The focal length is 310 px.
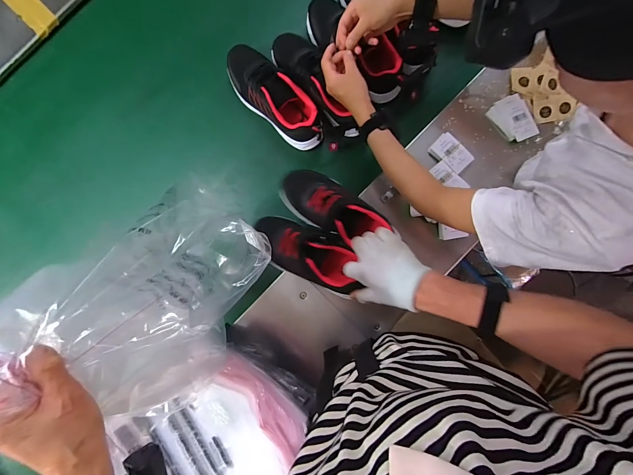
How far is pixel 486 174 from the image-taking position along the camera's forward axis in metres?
0.65

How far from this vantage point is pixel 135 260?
1.275ft

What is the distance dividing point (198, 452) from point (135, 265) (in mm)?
410

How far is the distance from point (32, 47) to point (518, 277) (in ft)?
4.24

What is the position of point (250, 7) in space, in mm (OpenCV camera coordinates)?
(-149, -522, 696)

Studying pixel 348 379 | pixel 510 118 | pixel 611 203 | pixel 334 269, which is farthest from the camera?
pixel 510 118

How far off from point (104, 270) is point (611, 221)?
55.1 cm

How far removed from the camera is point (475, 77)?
65.3 cm

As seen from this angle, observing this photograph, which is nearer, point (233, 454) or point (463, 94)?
point (233, 454)

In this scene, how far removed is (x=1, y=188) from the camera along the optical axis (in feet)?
2.25

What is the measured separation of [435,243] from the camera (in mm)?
774

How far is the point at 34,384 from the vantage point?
24.7cm

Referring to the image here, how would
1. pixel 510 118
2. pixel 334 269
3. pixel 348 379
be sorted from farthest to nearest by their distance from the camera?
1. pixel 510 118
2. pixel 334 269
3. pixel 348 379

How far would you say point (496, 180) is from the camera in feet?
2.15

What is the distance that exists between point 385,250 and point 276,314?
1.584 feet

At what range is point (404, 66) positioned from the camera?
636mm

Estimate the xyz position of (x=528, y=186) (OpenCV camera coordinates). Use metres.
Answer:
(0.305, -0.073, 0.442)

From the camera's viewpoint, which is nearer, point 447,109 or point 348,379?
point 348,379

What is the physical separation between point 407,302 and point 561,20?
0.32m

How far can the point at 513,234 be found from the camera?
16.42 inches

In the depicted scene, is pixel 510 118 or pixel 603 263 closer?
pixel 603 263

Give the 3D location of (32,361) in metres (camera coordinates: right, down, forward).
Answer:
(-0.233, 0.101, 0.252)

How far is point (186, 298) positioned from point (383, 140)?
41.7 centimetres
